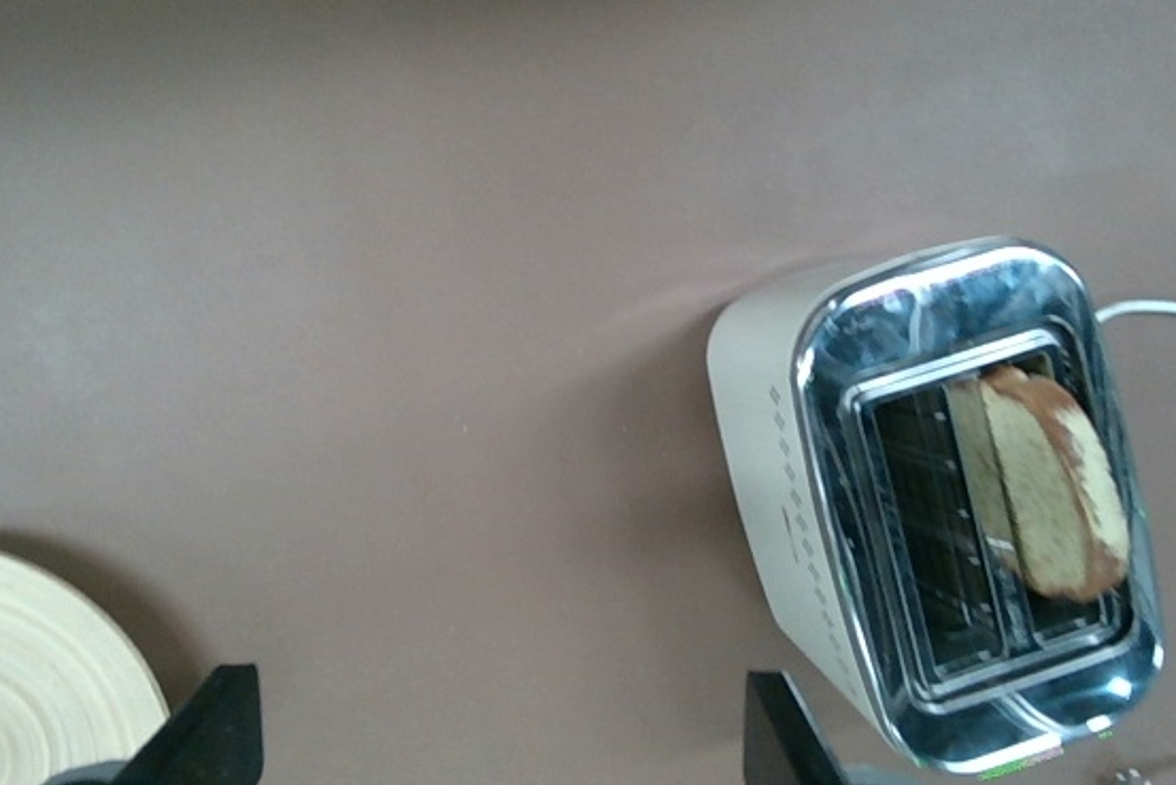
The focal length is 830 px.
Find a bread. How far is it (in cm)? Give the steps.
Pixel: (1034, 458)
Endpoints: (1006, 366), (1075, 601)
Size in the image = √((1075 - 1006)² + (601 - 366)²) = 245 px
Real size ≈ 10.7 cm
Distance = focal length · real size / size in the image = 830 · 10.7 / 245 = 36.2 cm
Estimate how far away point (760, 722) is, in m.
0.134
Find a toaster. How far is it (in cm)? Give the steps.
Pixel: (836, 364)
Endpoints: (884, 265), (1001, 771)
Size in the image = √((1001 - 884)² + (771 - 265)²) = 519 px
Real size ≈ 24.9 cm
Distance = focal length · real size / size in the image = 830 · 24.9 / 519 = 39.8 cm
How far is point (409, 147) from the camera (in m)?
0.524
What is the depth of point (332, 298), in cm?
52.6
